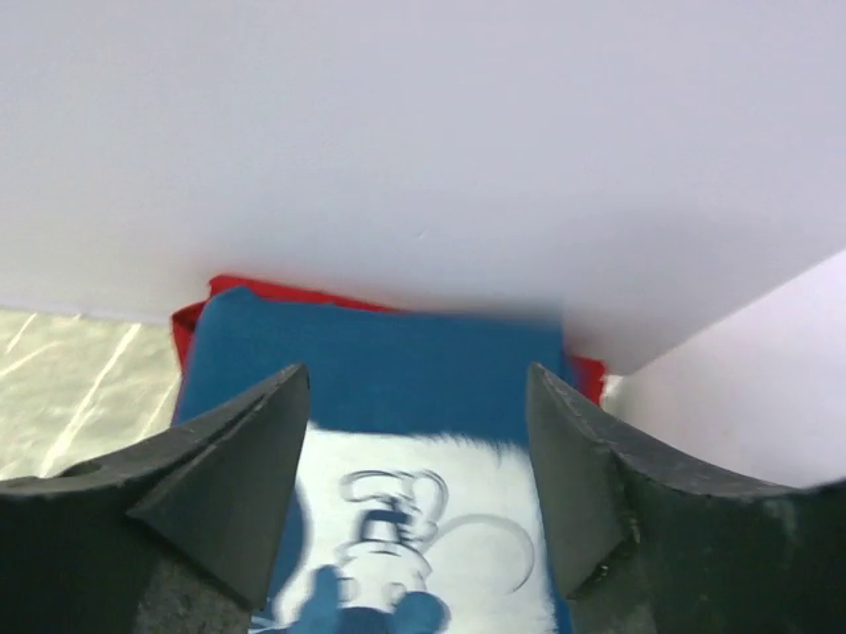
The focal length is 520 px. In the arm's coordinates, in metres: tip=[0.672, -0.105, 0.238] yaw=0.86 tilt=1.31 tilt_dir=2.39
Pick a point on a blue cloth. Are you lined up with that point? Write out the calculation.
Blue cloth: pixel (418, 395)
Spot straight below the gripper: (390, 453)
Gap right in the image: about 0.014 m
Gap up in the image: about 0.032 m
Image right, in the arm's axes = (cos(yaw), sin(yaw)) = (cos(0.86), sin(0.86)) = (0.652, 0.758)
Image up, in the arm's axes = (-sin(yaw), cos(yaw)) = (-0.758, 0.652)
Move = gap right * image right + gap up * image up = 0.014 * (0.652, 0.758) + 0.032 * (-0.758, 0.652) = (-0.015, 0.031) m
New position = tip + move = (0.672, -0.105) + (-0.015, 0.031) = (0.657, -0.074) m
Length of the move = sqrt((-0.015)^2 + 0.031^2) = 0.034 m
Lined up (within 0.02 m)? 0.034 >= 0.02, so no
